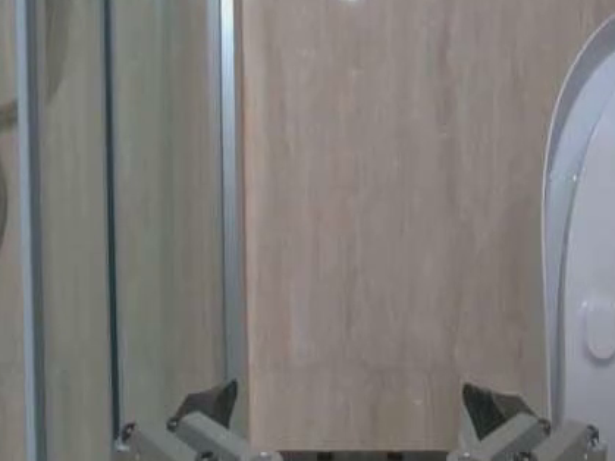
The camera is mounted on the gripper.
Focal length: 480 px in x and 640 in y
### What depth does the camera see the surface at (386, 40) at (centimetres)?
82.3

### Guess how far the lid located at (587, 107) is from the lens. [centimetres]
49.3

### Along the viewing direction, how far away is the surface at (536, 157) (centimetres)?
76.9

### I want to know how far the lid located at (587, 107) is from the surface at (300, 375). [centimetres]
53.2

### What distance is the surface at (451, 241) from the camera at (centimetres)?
79.1

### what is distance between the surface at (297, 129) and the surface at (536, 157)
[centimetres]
40.5

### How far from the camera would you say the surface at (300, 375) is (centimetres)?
81.6

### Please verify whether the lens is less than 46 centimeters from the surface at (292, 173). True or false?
False

